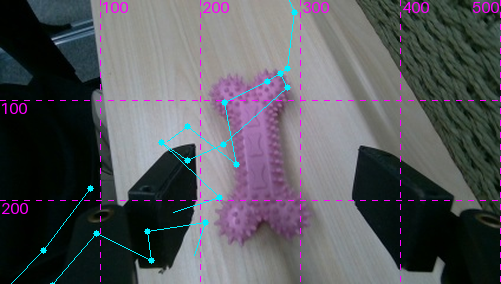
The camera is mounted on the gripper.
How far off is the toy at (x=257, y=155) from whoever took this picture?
0.165 meters

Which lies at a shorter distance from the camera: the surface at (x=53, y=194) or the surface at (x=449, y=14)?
the surface at (x=449, y=14)

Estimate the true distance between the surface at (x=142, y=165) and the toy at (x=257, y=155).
0.095 meters

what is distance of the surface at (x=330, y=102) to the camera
0.201 meters

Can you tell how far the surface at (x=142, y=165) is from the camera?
0.199 meters

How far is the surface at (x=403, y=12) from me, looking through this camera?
0.181 meters

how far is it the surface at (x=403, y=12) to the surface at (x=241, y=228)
0.184 meters

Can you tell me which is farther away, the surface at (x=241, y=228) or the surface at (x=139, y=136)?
the surface at (x=139, y=136)

